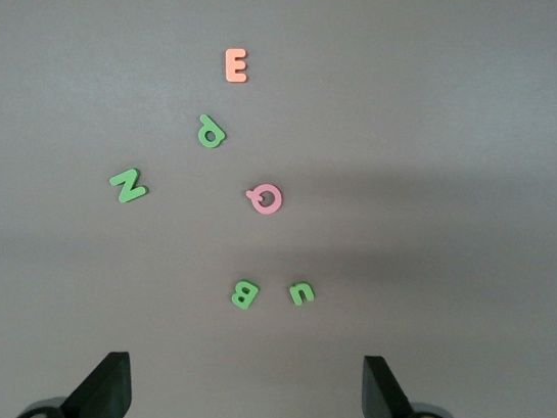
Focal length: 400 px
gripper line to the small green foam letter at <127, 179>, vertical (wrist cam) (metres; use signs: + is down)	-0.09
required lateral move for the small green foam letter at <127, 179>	left
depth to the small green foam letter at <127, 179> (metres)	0.42
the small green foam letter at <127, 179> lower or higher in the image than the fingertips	higher
